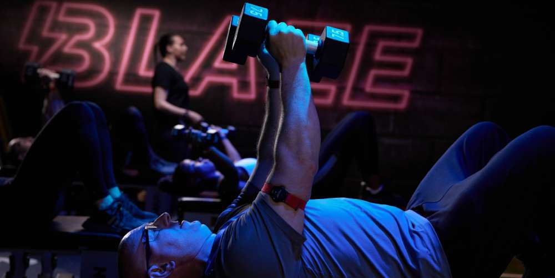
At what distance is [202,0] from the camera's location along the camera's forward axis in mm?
4547

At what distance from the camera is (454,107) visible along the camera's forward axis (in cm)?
458

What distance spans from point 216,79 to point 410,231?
3518 mm

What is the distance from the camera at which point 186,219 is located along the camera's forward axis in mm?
2785

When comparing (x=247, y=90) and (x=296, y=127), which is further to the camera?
(x=247, y=90)

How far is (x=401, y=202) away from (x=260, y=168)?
1533 millimetres

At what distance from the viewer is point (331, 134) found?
2625 mm

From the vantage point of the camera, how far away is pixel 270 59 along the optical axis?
1.39 meters

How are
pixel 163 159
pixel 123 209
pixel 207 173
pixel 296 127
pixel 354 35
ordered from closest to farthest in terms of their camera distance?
pixel 296 127 → pixel 123 209 → pixel 207 173 → pixel 163 159 → pixel 354 35

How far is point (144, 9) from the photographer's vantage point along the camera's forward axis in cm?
455

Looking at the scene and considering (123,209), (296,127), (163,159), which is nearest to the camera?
(296,127)

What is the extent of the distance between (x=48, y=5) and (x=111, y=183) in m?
3.29

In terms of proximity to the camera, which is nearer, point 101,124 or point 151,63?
point 101,124

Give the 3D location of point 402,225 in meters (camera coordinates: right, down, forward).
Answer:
(0.34, 0.23, 1.28)

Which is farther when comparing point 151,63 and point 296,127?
point 151,63

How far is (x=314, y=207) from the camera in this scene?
128 centimetres

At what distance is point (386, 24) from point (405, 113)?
880mm

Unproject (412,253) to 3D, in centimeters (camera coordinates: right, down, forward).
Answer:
(35, 30, 124)

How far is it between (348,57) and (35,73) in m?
2.71

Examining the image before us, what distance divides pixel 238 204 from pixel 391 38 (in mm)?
3552

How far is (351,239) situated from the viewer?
121 cm

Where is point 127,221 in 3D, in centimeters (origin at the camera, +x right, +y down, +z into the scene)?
(-62, 34, 195)

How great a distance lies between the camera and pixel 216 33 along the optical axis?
455 centimetres
